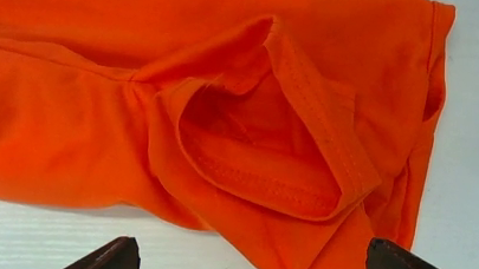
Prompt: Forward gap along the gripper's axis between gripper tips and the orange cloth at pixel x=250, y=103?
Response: 11.4 centimeters.

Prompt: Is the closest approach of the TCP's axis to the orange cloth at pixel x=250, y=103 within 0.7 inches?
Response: No.

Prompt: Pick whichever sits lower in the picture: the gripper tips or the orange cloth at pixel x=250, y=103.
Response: The gripper tips.

